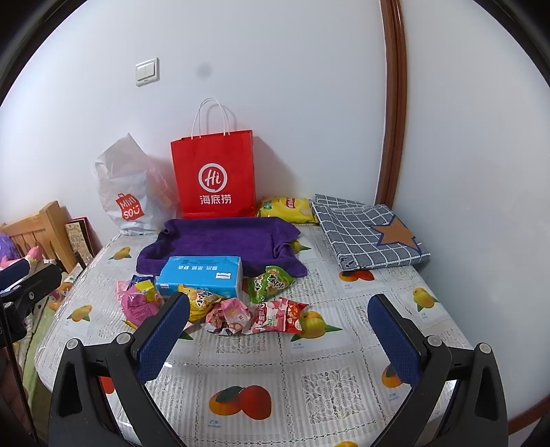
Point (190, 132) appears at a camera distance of 0.567 metres.
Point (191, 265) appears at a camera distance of 0.372 metres.
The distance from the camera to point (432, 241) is 0.473 metres.
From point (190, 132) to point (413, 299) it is 0.739 metres.
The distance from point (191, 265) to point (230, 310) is 0.129 metres.
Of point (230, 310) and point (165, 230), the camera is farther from point (165, 230).
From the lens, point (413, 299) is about 0.350 metres away.
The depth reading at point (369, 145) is 0.637 metres.
